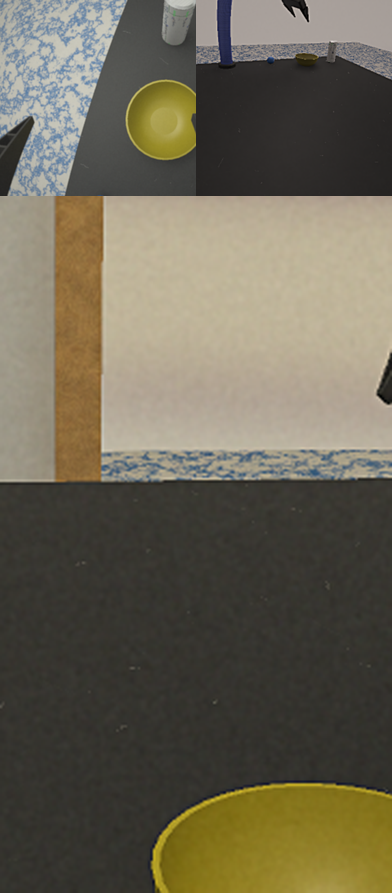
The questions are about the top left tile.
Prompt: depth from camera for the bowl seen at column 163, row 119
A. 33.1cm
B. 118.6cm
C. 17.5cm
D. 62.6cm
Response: A

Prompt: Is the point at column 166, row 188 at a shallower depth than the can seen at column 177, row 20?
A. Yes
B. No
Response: B

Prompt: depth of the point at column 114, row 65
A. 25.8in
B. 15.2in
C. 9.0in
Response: B

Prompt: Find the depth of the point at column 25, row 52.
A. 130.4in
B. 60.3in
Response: B

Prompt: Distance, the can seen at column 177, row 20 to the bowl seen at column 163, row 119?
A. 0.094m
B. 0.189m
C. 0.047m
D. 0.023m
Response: B

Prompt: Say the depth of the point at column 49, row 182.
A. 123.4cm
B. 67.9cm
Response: A

